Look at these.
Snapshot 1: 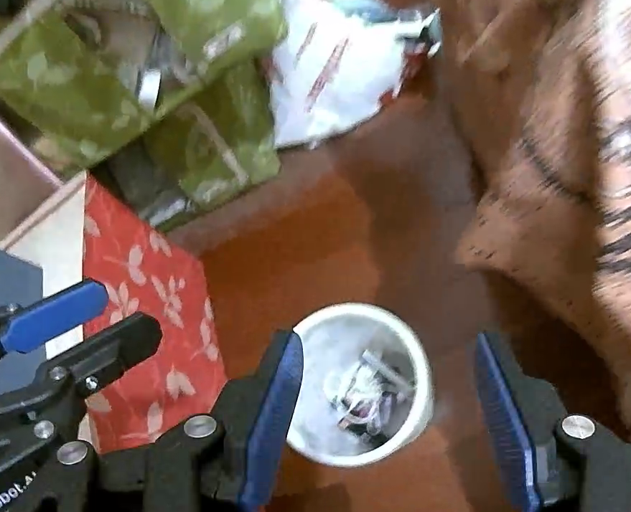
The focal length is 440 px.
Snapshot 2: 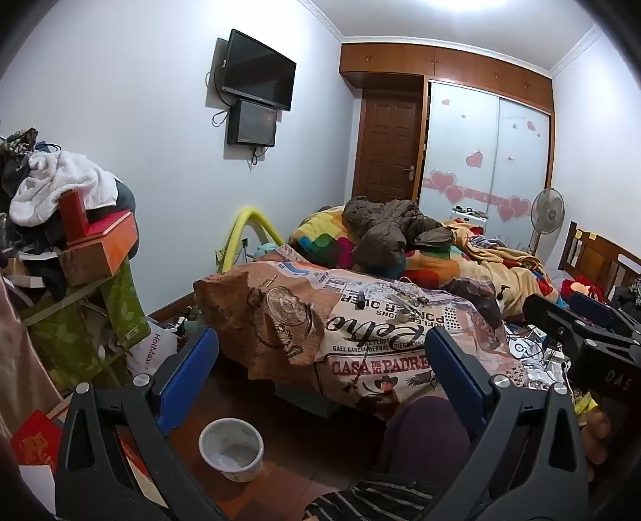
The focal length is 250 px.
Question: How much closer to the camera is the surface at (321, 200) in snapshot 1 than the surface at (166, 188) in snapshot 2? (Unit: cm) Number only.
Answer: 21.5

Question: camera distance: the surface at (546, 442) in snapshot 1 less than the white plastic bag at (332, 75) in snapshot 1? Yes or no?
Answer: Yes.

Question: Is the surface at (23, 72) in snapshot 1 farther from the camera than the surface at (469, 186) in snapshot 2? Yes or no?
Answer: No.

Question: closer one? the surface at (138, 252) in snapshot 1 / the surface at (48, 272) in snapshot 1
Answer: surface at (48, 272) in snapshot 1

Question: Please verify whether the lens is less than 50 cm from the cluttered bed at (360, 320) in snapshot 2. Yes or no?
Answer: No.

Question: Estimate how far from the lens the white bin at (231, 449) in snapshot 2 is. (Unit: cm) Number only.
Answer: 59.2

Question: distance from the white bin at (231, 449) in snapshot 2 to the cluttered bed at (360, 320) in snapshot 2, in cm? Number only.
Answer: 61.8

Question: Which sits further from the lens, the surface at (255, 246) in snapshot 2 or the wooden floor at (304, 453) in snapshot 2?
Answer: surface at (255, 246) in snapshot 2

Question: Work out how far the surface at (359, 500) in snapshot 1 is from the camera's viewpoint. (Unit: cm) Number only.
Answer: 57.4

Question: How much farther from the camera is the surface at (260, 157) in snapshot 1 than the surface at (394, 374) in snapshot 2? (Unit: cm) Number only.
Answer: 29.6

